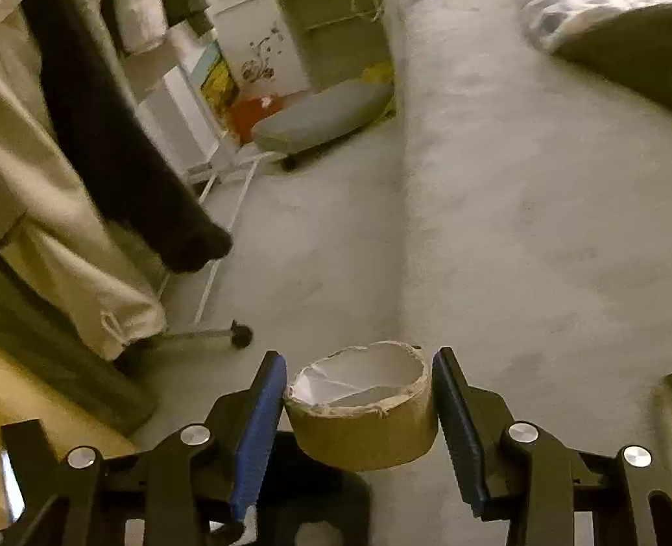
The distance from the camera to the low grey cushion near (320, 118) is 1227 millimeters.
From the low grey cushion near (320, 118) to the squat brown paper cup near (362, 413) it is 1256 millimeters.
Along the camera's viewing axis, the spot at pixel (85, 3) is 355 millimeters out.
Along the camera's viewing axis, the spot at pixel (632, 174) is 233 millimeters out.
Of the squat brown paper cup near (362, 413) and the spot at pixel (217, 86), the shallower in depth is the squat brown paper cup near (362, 413).
